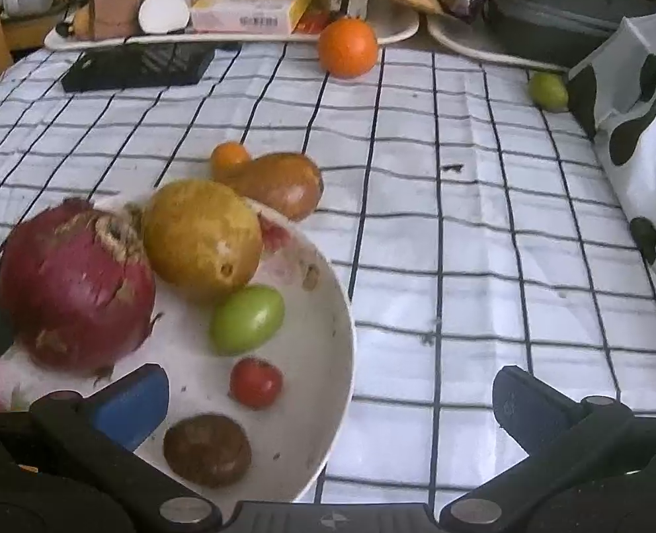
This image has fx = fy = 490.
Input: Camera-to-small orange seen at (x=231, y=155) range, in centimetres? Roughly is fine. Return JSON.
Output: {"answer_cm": 30}
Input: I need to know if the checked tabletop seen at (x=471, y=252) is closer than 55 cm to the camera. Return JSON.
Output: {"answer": true}
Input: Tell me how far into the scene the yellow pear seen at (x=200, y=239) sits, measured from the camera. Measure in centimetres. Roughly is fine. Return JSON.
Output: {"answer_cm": 21}
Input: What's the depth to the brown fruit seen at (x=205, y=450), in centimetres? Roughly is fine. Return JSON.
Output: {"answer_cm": 18}
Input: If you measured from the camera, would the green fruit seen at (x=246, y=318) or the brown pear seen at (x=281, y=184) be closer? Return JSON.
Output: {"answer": "green fruit"}
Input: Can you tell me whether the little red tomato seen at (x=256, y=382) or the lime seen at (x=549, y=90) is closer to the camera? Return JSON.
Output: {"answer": "little red tomato"}
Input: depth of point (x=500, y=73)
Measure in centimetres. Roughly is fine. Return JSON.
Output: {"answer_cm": 41}
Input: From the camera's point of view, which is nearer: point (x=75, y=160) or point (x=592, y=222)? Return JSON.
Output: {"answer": "point (x=592, y=222)"}
